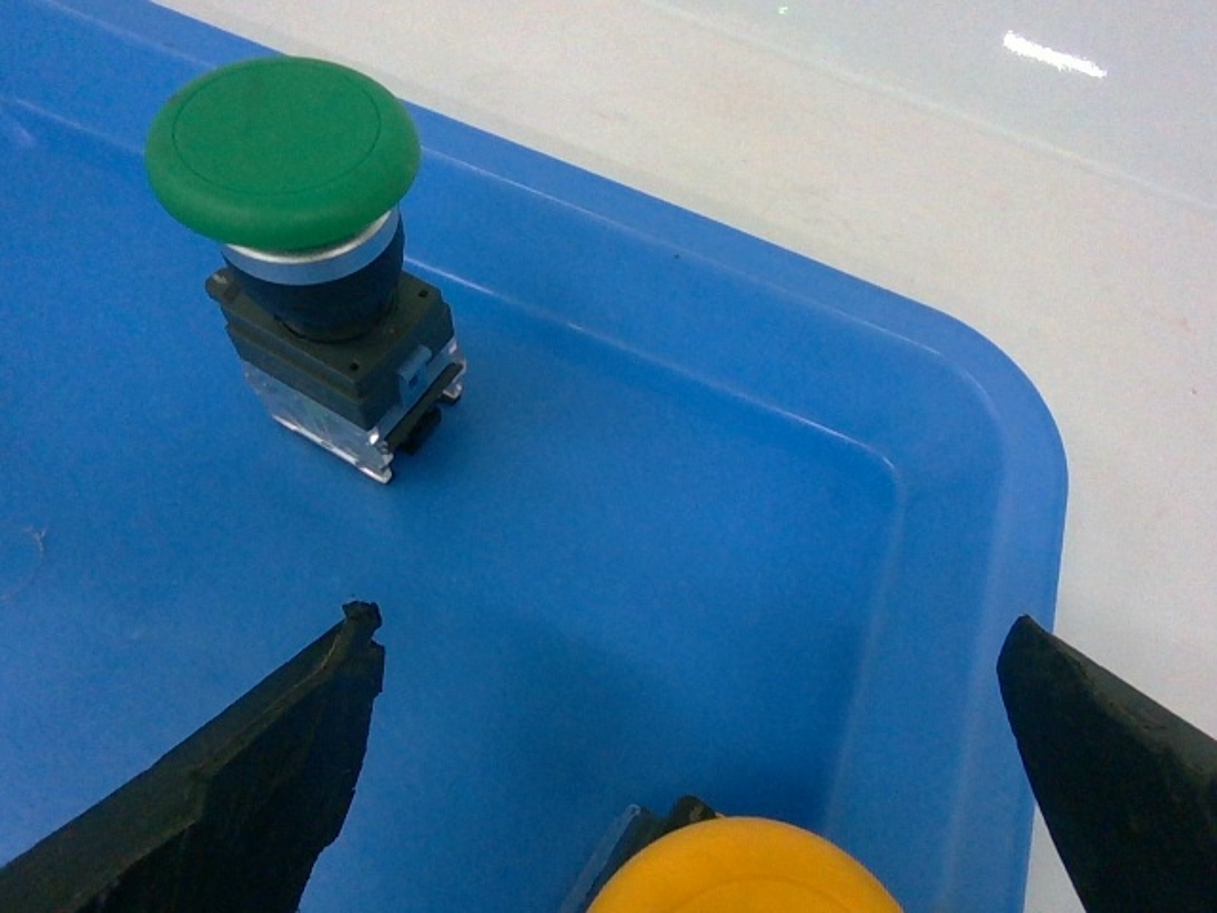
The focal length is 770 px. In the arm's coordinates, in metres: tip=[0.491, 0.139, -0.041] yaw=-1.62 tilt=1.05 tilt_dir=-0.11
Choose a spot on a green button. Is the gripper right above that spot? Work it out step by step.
Green button: pixel (288, 151)
Where the gripper would land: (631, 734)
Error right in the picture ≈ -0.060 m
Error up in the picture ≈ 0.065 m
Picture right, in the arm's axes = (cos(yaw), sin(yaw)) = (cos(-1.62), sin(-1.62)) = (-0.049, -0.999)
Picture up, in the arm's axes = (-sin(yaw), cos(yaw)) = (0.999, -0.049)
Move = error right * picture right + error up * picture up = -0.060 * (-0.049, -0.999) + 0.065 * (0.999, -0.049) = (0.068, 0.057) m
Goal = tip + move = (0.491, 0.139) + (0.068, 0.057) = (0.559, 0.196) m
Distance to move = sqrt(0.068^2 + 0.057^2) = 0.089 m
Lined up (within 0.02 m)? 0.089 >= 0.02, so no
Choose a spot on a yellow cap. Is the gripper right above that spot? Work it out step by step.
Yellow cap: pixel (752, 874)
Where the gripper would land: (631, 734)
Error right in the picture ≈ 0.003 m
Error up in the picture ≈ -0.028 m
Picture right, in the arm's axes = (cos(yaw), sin(yaw)) = (cos(-1.62), sin(-1.62)) = (-0.049, -0.999)
Picture up, in the arm's axes = (-sin(yaw), cos(yaw)) = (0.999, -0.049)
Move = error right * picture right + error up * picture up = 0.003 * (-0.049, -0.999) + (-0.028) * (0.999, -0.049) = (-0.028, -0.002) m
Goal = tip + move = (0.491, 0.139) + (-0.028, -0.002) = (0.463, 0.137) m
Distance to move = sqrt((-0.028)^2 + (-0.002)^2) = 0.028 m
Lined up (within 0.02 m)? 0.028 >= 0.02, so no
